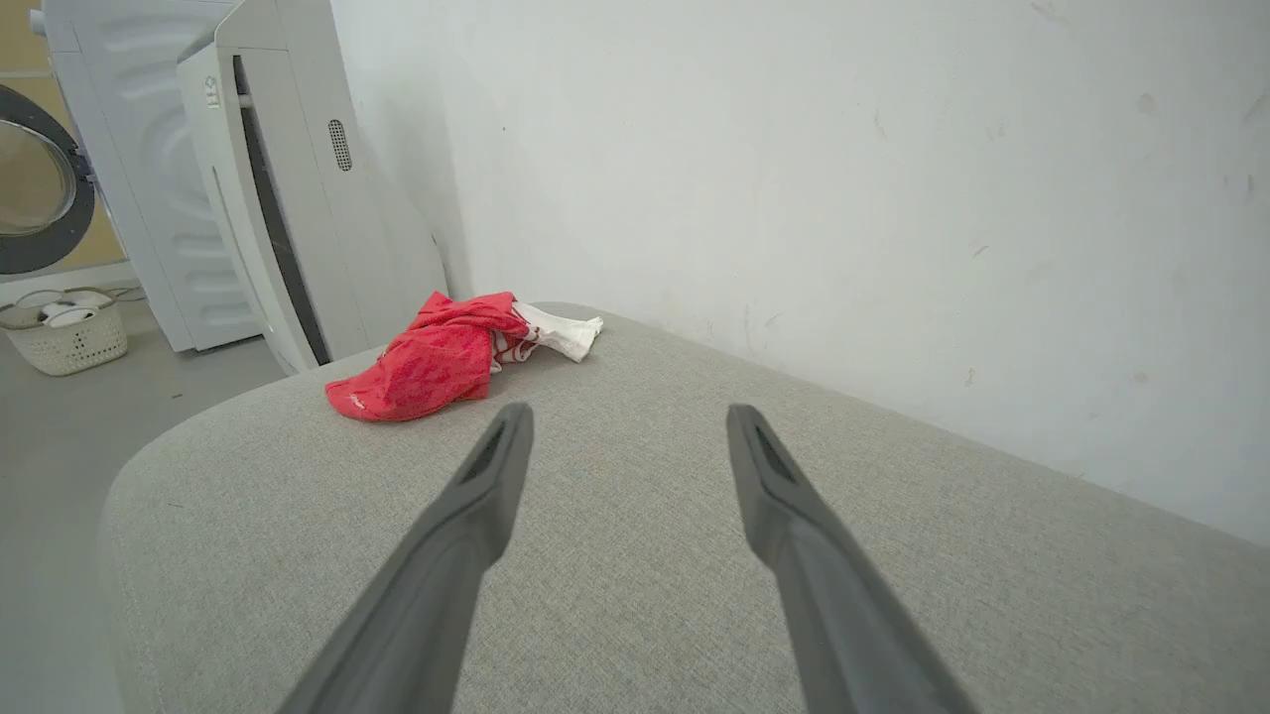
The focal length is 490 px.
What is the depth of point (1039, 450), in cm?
48.2
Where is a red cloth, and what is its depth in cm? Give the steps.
Pixel: (430, 370)
Endpoints: (406, 331), (464, 399)
Span in the image = √((464 - 406)² + (399 - 331)²) = 89 px
Real span ≈ 7.6 cm
Distance = focal length · real span / span in the image = 490 · 7.6 / 89 = 41.8 cm
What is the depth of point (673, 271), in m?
0.731
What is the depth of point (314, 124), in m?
0.835
